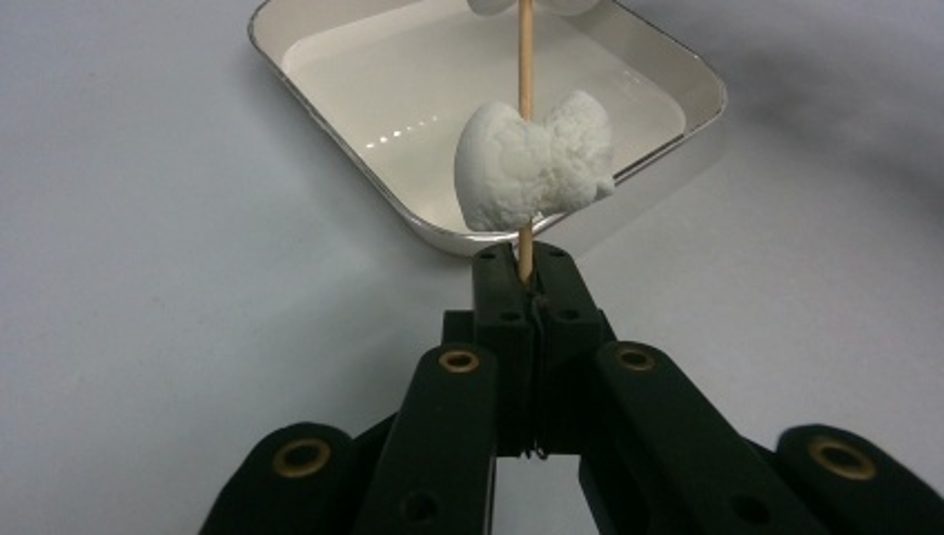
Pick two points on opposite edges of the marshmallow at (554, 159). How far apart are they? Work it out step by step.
True size ~ 3.0 cm
Opposite edges: (455, 172), (610, 152)
Size in pixels = sqrt((610 - 455)**2 + (172 - 152)**2) = 156 px
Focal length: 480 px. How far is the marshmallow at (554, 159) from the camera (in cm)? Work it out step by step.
Distance from the camera = focal length * true size / size in pixels = 480 * 3.0 / 156 = 9.2 cm
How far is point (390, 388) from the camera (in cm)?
13.1
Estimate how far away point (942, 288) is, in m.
0.17
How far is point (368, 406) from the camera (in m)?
0.13
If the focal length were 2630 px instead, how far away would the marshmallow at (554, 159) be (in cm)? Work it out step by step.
Distance from the camera = focal length * true size / size in pixels = 2630 * 3.0 / 156 = 50.6 cm
